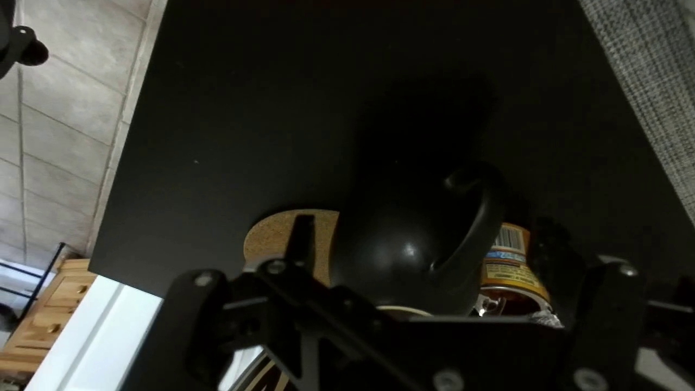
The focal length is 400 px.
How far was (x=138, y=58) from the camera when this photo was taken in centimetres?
121.5

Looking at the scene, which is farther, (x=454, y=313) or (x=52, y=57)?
(x=52, y=57)

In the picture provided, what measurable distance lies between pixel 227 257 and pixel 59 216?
2.147 metres

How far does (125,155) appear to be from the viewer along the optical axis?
332 mm

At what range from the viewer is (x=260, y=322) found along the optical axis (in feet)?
0.374

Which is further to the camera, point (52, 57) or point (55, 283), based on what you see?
point (55, 283)

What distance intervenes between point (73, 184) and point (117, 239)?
5.599ft

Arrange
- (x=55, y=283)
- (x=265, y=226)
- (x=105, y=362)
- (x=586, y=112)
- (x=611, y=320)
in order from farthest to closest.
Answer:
1. (x=55, y=283)
2. (x=105, y=362)
3. (x=265, y=226)
4. (x=586, y=112)
5. (x=611, y=320)

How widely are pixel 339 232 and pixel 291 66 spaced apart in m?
0.114

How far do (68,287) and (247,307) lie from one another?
267.0 centimetres

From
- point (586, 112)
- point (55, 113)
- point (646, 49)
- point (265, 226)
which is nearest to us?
point (646, 49)

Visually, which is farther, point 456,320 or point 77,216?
point 77,216

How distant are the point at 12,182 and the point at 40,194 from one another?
4.79 inches

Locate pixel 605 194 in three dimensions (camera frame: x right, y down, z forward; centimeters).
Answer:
(17.8, -0.2, 27.9)

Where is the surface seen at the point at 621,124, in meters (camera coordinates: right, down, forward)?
(0.159, -0.043, 0.235)

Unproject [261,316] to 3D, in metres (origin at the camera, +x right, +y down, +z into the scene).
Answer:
(-0.025, 0.034, 0.113)

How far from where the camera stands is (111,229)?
0.430m

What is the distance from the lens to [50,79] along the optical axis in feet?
4.404

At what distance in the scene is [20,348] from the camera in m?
1.966

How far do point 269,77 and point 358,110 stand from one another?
0.196 feet

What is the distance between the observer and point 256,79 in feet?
0.824

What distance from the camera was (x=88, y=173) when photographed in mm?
1729

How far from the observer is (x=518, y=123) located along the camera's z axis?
246mm
